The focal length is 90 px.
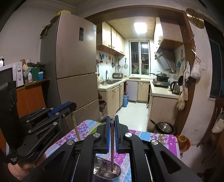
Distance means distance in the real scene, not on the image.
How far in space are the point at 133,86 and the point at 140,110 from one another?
0.824 metres

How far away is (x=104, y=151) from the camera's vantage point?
65 millimetres

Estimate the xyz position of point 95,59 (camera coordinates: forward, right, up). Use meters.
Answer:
(0.994, -0.206, 0.444)

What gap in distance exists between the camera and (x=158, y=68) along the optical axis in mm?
2618

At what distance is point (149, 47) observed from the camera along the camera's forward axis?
260.5cm

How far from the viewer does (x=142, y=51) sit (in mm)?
2783

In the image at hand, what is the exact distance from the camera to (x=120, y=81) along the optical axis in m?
2.306

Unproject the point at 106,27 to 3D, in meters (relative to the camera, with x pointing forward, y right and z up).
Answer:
(1.493, -0.124, 1.503)

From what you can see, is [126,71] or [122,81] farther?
[126,71]

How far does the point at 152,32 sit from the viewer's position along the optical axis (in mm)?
1826

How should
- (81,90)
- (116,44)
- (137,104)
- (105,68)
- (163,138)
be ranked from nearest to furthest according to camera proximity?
(163,138), (81,90), (116,44), (105,68), (137,104)

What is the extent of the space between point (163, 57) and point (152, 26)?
35.75 inches

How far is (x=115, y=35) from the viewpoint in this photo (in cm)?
197.0

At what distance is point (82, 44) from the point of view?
2.490 ft

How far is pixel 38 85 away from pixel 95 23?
144.1 cm

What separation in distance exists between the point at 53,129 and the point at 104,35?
75.77 inches

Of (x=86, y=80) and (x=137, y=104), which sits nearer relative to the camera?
(x=86, y=80)
